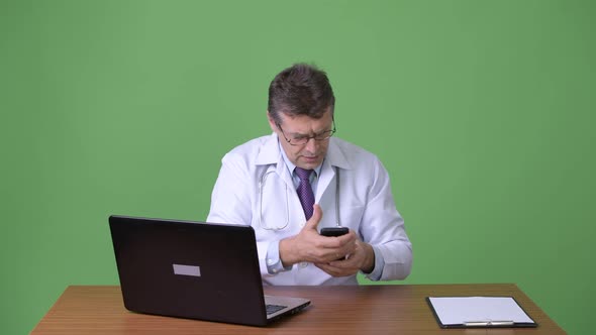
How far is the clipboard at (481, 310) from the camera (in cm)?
253.1
